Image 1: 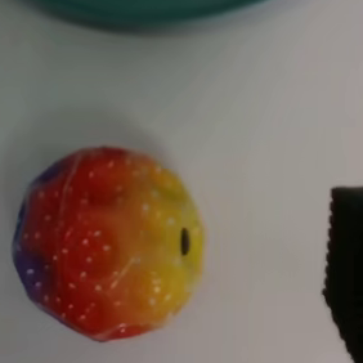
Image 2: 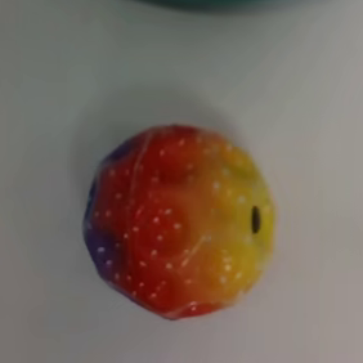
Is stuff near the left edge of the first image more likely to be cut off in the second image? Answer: no
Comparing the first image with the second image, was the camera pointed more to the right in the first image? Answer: yes
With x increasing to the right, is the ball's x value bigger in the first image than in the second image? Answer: no
